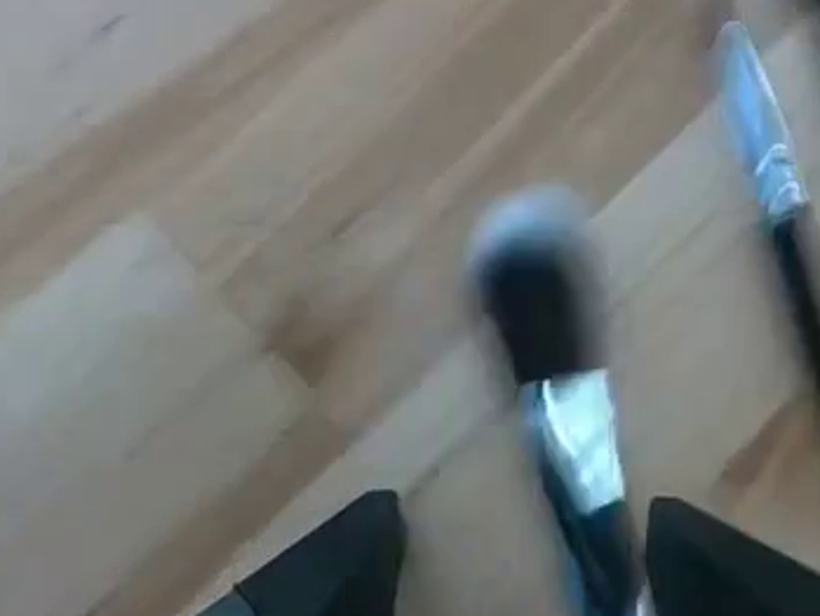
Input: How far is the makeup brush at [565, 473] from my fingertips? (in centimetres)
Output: 1.1 cm.
